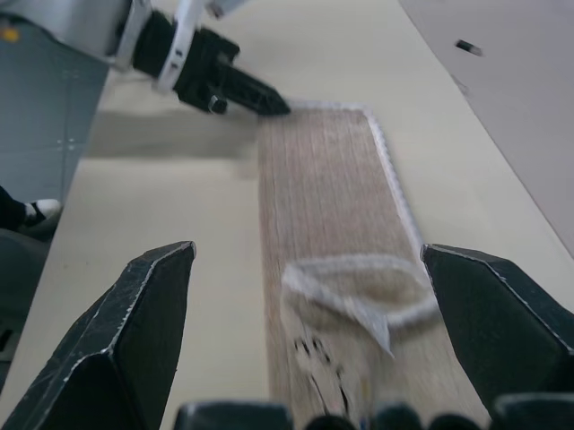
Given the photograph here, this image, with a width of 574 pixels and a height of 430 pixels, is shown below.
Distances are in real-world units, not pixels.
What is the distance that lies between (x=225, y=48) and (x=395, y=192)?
17.7 cm

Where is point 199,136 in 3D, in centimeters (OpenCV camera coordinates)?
(-7.1, -6.6, 30.2)

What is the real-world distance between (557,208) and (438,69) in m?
0.209

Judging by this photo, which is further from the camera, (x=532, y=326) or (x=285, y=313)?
(x=285, y=313)

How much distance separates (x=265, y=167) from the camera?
28.4cm

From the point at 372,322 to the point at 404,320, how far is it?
23 millimetres

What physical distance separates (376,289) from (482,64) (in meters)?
0.371

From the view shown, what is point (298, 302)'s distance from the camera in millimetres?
206

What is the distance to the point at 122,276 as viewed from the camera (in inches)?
2.83

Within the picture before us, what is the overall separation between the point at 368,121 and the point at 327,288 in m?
0.186

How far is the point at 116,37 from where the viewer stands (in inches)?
9.68

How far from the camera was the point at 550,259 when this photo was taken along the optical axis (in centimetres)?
26.4

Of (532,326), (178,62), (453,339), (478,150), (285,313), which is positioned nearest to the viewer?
(532,326)

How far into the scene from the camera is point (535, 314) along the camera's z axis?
0.062 meters

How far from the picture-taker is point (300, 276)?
214 millimetres

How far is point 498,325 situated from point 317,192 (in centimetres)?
20.4

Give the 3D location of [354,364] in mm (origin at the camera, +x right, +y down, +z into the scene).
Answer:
(40, 82, 194)

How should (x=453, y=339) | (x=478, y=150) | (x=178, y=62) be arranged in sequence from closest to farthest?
(x=453, y=339) → (x=178, y=62) → (x=478, y=150)

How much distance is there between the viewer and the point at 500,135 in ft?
1.156

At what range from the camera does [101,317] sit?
6.2 cm

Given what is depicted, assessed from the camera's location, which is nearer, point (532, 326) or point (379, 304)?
point (532, 326)

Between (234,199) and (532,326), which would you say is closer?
(532,326)

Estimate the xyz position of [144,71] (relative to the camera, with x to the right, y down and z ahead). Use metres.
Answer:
(-0.107, -0.111, 0.273)
